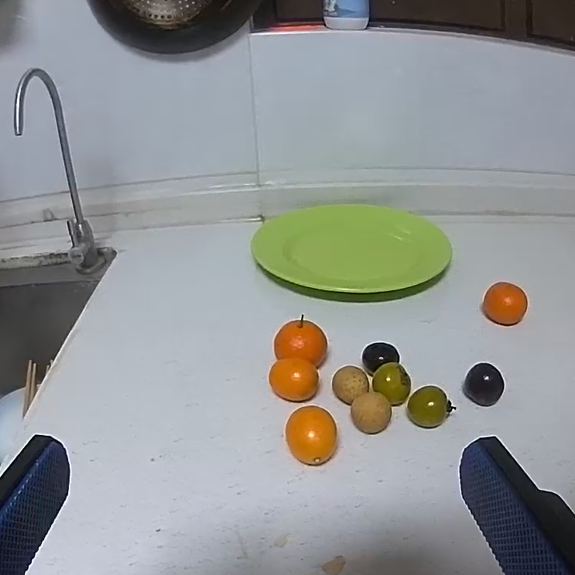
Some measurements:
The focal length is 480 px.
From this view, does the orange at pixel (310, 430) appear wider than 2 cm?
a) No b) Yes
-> b
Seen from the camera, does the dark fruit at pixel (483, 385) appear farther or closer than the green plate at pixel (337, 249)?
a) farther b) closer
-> b
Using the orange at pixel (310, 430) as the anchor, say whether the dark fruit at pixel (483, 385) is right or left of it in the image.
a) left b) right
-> b
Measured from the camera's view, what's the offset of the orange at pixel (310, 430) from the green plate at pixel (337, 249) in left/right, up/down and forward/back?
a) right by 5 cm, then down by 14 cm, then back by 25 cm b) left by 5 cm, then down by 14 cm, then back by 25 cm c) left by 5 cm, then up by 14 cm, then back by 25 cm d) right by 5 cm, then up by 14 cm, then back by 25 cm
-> b
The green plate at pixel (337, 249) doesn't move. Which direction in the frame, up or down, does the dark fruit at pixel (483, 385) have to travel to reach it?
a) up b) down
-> a
